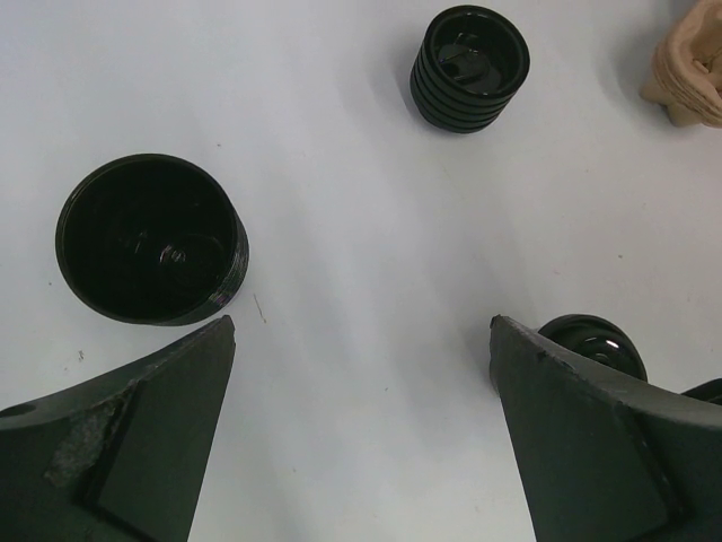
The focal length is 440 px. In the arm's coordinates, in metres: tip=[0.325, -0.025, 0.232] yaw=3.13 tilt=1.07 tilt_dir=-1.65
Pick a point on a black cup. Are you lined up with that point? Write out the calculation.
Black cup: pixel (472, 59)
Where the gripper would land if lowered vertically: (330, 345)
Gap right in the image ≈ 0.118 m
Gap up in the image ≈ 0.240 m
Image right, in the arm's axes = (cos(yaw), sin(yaw)) = (cos(3.13), sin(3.13)) = (-1.000, 0.012)
Image up, in the arm's axes = (-sin(yaw), cos(yaw)) = (-0.012, -1.000)
Move = gap right · image right + gap up · image up = 0.118 · (-1.000, 0.012) + 0.240 · (-0.012, -1.000) = (-0.121, -0.239) m
New position = tip + move = (0.325, -0.025) + (-0.121, -0.239) = (0.204, -0.264) m
Length of the move = √((-0.121)² + (-0.239)²) = 0.268 m
Lined up (within 0.02 m)? 0.268 ≥ 0.02, so no
